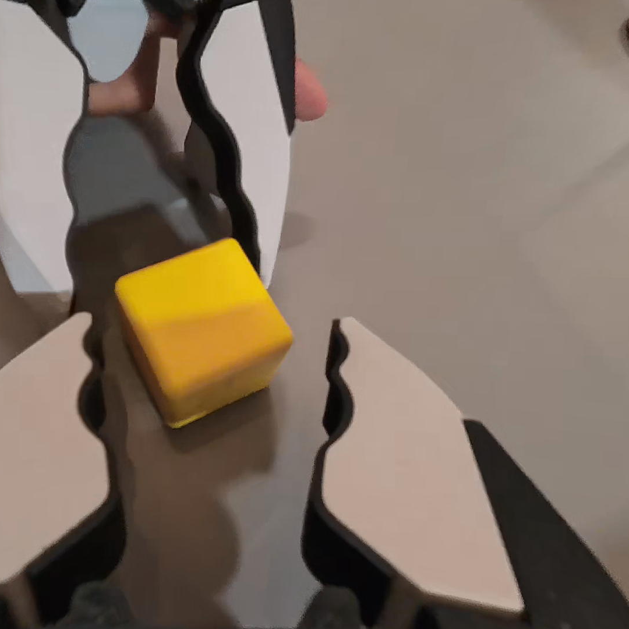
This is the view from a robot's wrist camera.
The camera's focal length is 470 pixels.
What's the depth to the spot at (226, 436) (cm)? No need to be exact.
About 16 centimeters.
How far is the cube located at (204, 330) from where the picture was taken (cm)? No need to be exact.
Estimated at 13 centimeters.
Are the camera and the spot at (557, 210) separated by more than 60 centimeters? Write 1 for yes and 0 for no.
0
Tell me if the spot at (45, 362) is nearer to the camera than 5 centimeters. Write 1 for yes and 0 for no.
0
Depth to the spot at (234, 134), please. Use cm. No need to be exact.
Roughly 15 centimeters.
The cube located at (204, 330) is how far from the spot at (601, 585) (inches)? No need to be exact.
roughly 4 inches
